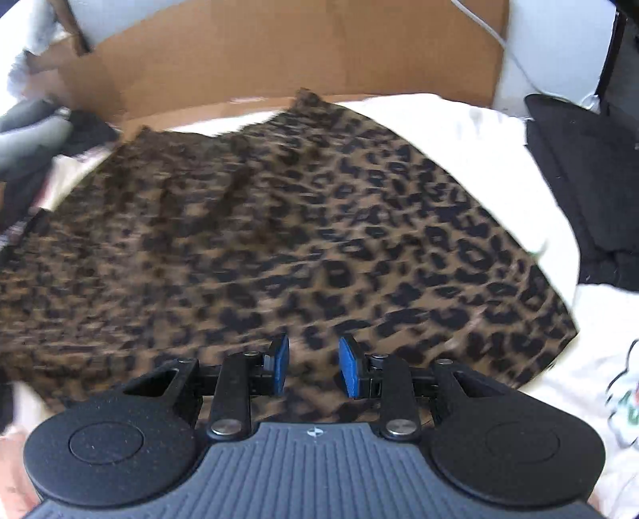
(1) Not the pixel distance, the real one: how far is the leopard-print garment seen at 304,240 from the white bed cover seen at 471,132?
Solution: 26.1 centimeters
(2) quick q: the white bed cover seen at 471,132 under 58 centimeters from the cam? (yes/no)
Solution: Yes
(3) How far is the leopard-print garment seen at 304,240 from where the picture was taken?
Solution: 26.2 centimeters
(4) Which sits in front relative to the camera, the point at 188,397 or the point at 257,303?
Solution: The point at 188,397
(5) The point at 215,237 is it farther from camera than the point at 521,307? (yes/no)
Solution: Yes
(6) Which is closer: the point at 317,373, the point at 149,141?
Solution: The point at 317,373
